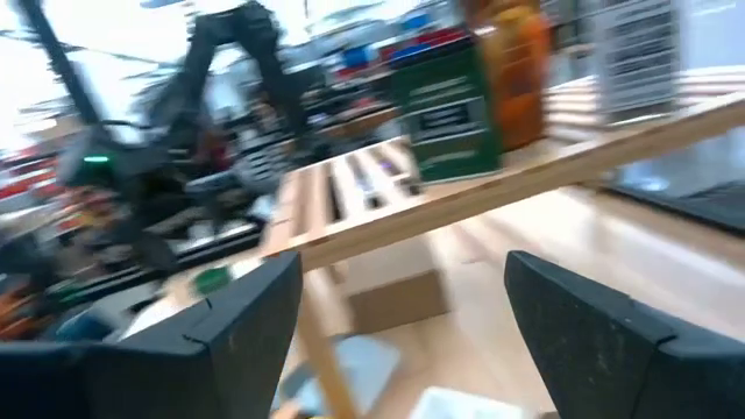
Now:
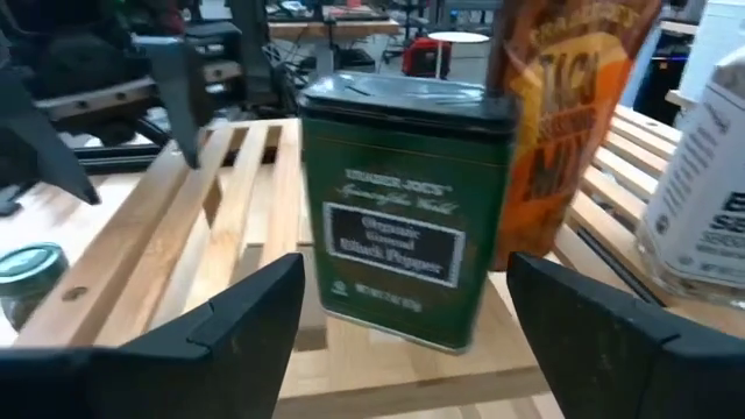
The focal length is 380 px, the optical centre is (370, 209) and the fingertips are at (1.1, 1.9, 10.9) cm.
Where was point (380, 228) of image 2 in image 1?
[437, 116]
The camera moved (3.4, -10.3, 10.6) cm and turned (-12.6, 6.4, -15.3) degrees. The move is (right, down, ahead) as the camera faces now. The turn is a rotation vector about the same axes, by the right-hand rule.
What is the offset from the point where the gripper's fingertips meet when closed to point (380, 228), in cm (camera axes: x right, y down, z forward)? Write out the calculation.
Match in image 1: (437, 116)
Lens distortion: small
With the camera's turn undone = (437, 116) rotated by (12.6, -6.4, 15.3) degrees = (433, 42)
Parallax in y = 42 - 228 = -186 px
Pixels from centre = 42 - 209 = -167 px
Depth = (focal length · move down - pixels from centre · move ahead) / parallax = (380 · (-10.3) - (-167) · 10.6) / (-186) = (-3914 - (-1770.2)) / (-186) = -2143.8 / (-186) = 11.5 cm
Right of the camera = (x - centre x) · depth / focal length = (380 - 370) · 11.5 / 380 = 0.3 cm
Down from the camera = (y - centre y) · depth / focal length = (228 - 209) · 11.5 / 380 = 0.6 cm
Offset = (right, down, depth) - fingertips = (0.3, 0.6, 11.5) - (1.1, 1.9, 10.9) = (-0.8, -1.3, 0.6) cm
Would the fingertips close on that exact spot? maybe
